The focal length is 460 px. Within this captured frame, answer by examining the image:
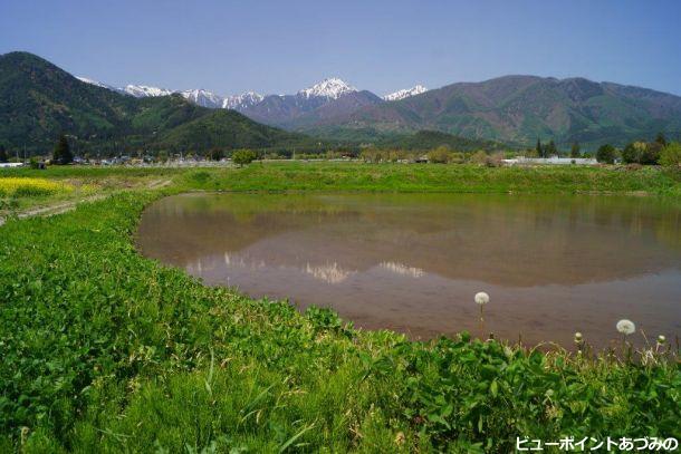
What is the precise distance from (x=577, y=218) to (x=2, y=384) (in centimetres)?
3325

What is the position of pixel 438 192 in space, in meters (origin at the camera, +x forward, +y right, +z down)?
(52.06, 11.02, -3.91)

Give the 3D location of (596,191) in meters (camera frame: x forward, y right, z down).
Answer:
(55.81, 31.00, -4.32)

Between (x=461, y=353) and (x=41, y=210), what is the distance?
3005cm

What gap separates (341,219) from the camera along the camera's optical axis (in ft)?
98.3

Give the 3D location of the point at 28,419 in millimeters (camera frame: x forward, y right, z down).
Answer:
(4254, -2877, 1781)

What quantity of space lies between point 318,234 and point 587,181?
48.6 metres

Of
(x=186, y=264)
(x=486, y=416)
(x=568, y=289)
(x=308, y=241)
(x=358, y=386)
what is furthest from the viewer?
(x=308, y=241)

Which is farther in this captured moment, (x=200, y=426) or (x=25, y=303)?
(x=25, y=303)

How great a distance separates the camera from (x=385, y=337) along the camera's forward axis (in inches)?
299

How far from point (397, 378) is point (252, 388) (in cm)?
159

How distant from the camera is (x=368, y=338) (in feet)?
25.1

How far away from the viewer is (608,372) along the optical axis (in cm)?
605

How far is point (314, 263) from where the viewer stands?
17062 millimetres

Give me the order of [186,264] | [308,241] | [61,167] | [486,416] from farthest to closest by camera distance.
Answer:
[61,167] → [308,241] → [186,264] → [486,416]

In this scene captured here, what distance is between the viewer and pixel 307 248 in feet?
66.1

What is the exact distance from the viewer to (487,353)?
4.68 meters

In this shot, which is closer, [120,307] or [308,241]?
[120,307]

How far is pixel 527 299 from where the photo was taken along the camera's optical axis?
12609mm

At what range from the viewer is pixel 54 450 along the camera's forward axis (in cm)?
394

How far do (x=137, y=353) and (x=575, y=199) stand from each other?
158ft

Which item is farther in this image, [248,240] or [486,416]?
[248,240]

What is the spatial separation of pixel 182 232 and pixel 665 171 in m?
68.4
